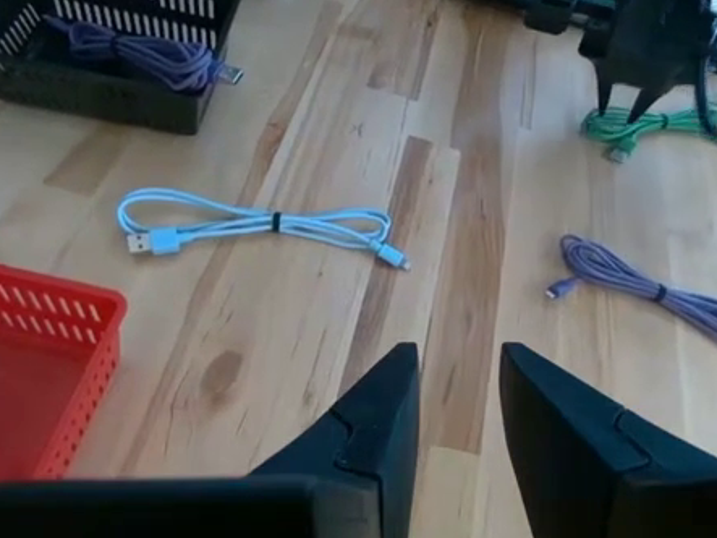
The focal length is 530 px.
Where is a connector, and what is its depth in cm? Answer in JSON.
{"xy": [159, 242], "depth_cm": 31.3}
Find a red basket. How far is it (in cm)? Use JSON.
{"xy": [2, 331], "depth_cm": 27.4}
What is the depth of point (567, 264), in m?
0.39
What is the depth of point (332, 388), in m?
0.30
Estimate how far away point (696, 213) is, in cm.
44.3
